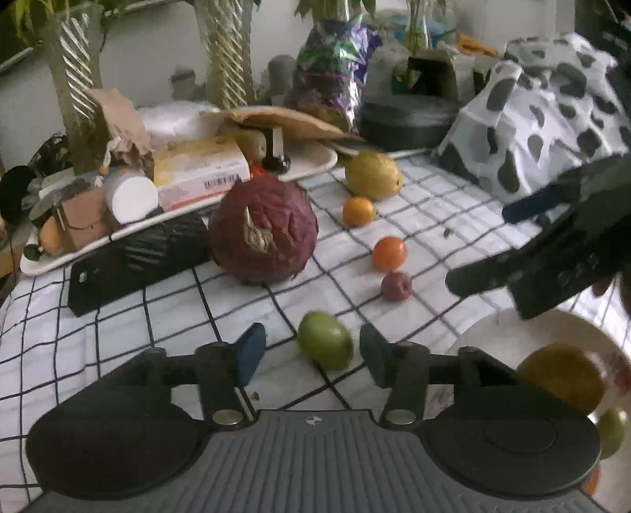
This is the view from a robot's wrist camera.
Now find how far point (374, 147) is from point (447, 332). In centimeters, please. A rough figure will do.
Somewhere around 30 cm.
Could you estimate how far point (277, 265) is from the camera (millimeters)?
Looks like 189 mm.
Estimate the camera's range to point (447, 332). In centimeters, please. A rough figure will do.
Point (447, 332) sits about 18 cm away.
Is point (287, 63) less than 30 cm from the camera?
No.
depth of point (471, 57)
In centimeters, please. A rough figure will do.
About 43 cm from the camera.
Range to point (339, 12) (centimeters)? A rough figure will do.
Close to 38 cm.
